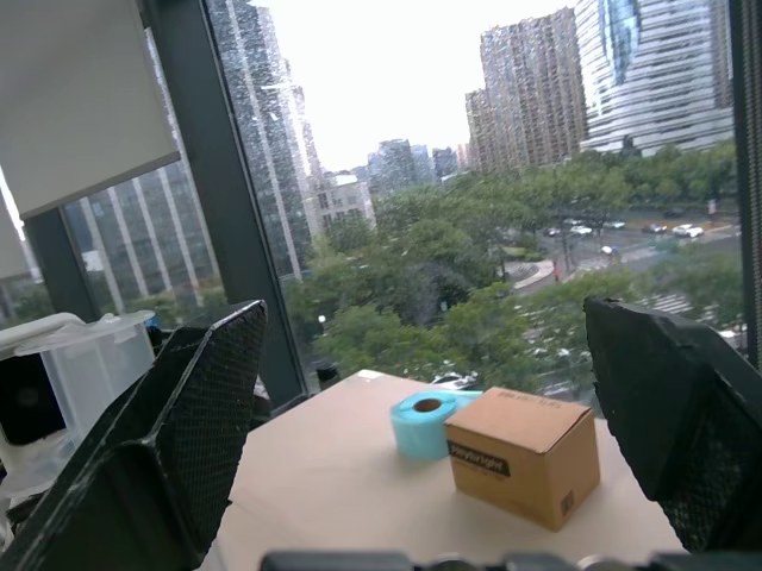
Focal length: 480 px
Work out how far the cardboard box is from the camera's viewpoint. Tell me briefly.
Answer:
42.3 centimetres from the camera.
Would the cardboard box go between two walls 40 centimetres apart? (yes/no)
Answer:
yes
